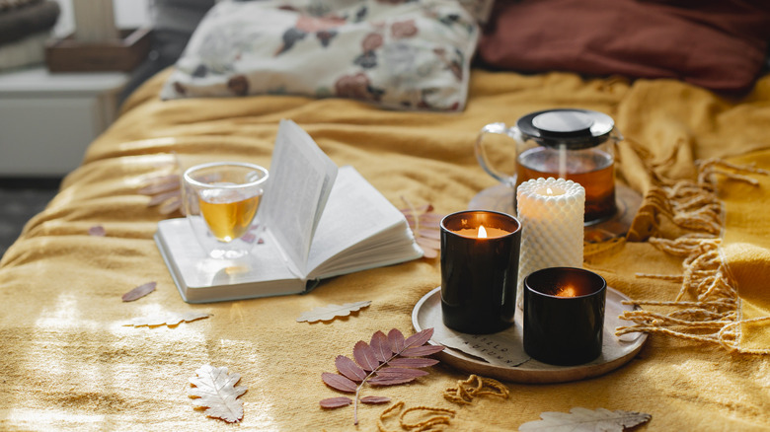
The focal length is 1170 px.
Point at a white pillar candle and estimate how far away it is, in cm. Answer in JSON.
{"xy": [549, 226], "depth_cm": 118.7}
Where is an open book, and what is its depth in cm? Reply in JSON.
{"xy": [295, 231], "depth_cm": 134.8}
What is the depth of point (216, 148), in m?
1.764
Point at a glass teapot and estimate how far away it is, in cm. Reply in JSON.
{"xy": [562, 154], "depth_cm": 142.2}
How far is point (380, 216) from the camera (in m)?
1.371
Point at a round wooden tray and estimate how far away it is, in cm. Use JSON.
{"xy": [528, 364], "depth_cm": 112.9}
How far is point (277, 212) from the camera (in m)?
1.412
